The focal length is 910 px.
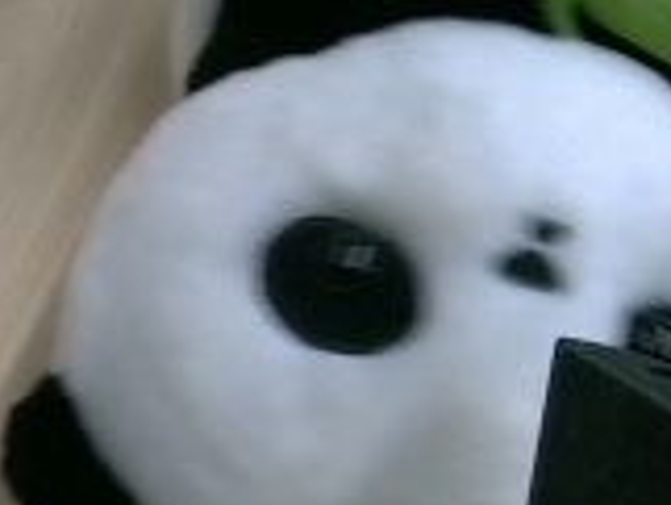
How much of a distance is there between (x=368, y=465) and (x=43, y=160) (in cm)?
17.8

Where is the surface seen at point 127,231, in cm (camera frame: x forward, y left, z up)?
(15.0, 3.5, 0.4)

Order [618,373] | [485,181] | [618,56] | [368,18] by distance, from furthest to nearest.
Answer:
[368,18] > [618,56] > [485,181] > [618,373]

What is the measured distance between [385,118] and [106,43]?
0.187 metres

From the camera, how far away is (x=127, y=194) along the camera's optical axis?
0.155 meters

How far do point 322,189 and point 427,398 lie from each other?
36mm

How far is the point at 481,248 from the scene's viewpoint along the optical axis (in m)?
0.127

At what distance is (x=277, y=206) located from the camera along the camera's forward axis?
14.1 cm

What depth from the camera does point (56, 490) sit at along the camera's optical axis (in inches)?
5.73

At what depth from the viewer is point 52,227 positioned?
0.253 meters

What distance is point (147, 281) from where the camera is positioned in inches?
5.78

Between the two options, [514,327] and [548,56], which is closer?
[514,327]

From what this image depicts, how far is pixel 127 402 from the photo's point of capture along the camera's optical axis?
145 mm

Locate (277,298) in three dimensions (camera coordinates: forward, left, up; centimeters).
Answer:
(13.2, 0.9, -0.7)

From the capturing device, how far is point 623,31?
177 millimetres

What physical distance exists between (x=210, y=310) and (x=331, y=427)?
25 millimetres

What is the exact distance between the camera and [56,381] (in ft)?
0.502

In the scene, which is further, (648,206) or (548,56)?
(548,56)

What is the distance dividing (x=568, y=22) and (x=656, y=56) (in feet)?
0.061

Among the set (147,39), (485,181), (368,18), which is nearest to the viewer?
(485,181)

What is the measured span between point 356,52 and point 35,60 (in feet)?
0.555

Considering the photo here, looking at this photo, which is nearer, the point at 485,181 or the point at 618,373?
the point at 618,373

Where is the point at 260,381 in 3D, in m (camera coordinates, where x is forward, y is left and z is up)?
(0.132, 0.011, -0.019)
